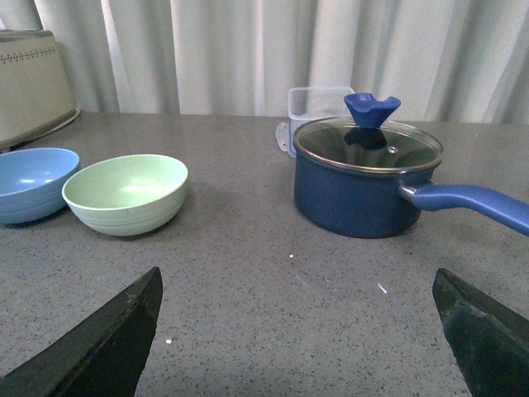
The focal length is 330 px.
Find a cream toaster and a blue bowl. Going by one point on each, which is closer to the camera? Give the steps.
Cream toaster: at (37, 103), depth ≈ 65.5 cm
Blue bowl: at (34, 174), depth ≈ 46.1 cm
Compare the depths: 46.1 < 65.5
Closer: blue bowl
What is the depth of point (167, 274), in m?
0.324
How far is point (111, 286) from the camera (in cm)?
31.0
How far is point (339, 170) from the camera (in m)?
0.336
